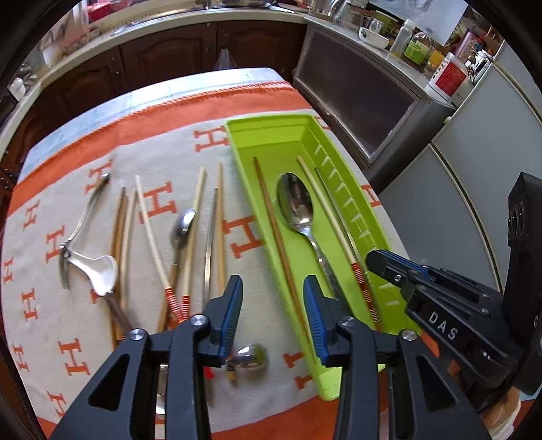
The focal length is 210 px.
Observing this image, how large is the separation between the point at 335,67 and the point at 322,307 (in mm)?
817

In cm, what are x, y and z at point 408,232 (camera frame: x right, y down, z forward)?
(45.0, 0.9, 56.8)

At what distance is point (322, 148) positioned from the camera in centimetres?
24.3

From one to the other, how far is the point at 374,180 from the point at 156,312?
74.8 cm

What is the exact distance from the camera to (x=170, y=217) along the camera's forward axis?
0.687ft

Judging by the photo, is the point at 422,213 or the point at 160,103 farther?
the point at 422,213

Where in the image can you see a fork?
(86, 214)

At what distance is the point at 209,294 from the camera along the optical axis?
18.5cm

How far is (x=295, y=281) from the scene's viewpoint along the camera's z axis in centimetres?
20.1

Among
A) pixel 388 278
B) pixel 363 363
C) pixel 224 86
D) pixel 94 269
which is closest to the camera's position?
pixel 363 363

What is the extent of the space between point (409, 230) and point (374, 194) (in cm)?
42.4

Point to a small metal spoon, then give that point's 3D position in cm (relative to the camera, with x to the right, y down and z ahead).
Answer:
[183, 224], at (-8.7, -0.5, 19.8)

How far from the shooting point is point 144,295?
0.567 feet

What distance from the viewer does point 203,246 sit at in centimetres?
20.3

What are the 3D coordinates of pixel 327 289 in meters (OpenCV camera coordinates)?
(0.059, 0.061, 0.202)

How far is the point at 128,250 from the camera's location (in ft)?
0.611

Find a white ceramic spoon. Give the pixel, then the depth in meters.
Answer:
[96,267], 0.166 meters

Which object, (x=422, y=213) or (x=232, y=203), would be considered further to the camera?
(x=422, y=213)

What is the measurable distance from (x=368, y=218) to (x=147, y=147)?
299 millimetres

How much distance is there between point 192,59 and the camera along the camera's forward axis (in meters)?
0.559
